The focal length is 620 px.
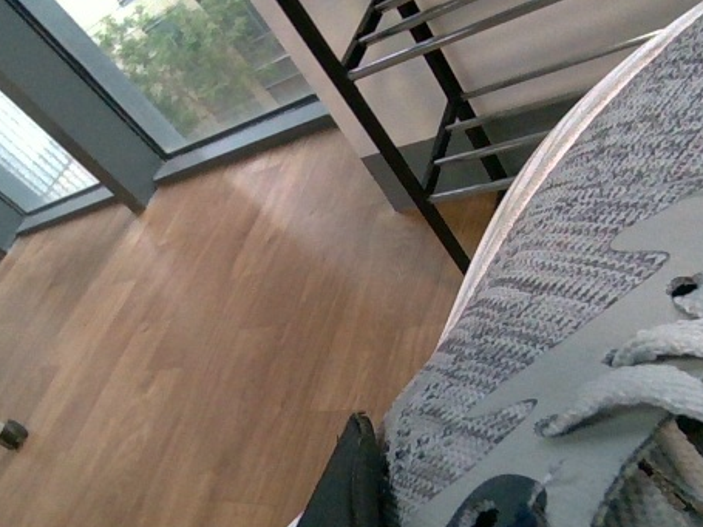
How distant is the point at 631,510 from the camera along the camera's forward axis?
0.08 metres

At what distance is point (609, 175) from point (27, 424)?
1.67m

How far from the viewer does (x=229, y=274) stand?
141.7 centimetres

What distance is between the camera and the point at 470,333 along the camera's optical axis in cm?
10.3

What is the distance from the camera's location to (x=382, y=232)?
1.19m

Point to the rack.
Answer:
[407, 17]

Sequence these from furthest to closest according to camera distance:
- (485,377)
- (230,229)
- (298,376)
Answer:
(230,229) → (298,376) → (485,377)

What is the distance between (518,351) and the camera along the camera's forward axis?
0.09 m

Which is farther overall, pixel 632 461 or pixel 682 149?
pixel 682 149

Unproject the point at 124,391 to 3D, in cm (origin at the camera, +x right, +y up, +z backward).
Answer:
(-50.6, -28.5, -133.3)

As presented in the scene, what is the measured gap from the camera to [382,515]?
3.22 inches

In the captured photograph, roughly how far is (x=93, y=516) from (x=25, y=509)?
0.857 ft

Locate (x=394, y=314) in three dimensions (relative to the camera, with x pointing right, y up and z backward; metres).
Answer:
(0.069, -0.084, -1.004)

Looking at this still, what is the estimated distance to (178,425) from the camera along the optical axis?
1.14 metres

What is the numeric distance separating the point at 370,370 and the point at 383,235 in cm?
31.5

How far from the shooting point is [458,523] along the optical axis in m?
0.07

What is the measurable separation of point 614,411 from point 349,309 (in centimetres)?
100.8

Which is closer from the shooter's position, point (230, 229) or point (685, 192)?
point (685, 192)
